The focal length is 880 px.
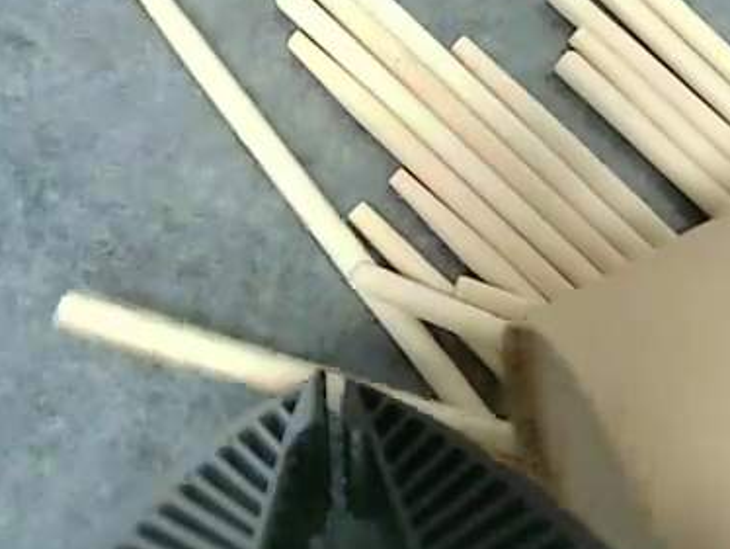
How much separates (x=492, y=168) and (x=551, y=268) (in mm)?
21

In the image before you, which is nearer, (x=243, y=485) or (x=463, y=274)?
(x=243, y=485)

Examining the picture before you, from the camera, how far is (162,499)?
0.327 ft

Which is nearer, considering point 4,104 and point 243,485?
point 243,485

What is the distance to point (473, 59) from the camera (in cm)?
16.8

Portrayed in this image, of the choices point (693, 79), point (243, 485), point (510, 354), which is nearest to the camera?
point (243, 485)

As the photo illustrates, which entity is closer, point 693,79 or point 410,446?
point 410,446

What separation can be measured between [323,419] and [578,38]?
9.6cm

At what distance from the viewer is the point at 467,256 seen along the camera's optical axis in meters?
0.159

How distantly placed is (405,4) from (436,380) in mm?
74

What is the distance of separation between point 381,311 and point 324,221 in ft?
0.062

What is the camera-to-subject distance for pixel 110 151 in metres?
0.158

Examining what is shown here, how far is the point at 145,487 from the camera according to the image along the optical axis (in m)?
0.146

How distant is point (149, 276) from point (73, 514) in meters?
0.040

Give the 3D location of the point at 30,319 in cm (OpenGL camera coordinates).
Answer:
(-5.6, -0.7, -15.0)

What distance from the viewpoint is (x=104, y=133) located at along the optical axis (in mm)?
158

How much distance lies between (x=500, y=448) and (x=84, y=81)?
0.098 metres

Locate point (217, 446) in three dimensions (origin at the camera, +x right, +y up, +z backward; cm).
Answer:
(-1.8, -2.1, -11.1)

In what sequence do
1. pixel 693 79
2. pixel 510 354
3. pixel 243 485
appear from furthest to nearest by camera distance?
1. pixel 693 79
2. pixel 510 354
3. pixel 243 485

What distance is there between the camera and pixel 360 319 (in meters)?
0.158

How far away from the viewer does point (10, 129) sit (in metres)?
0.156

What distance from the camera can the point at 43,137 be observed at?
15.7 cm

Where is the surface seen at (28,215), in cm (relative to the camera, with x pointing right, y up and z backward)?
(-5.7, 1.0, -15.3)
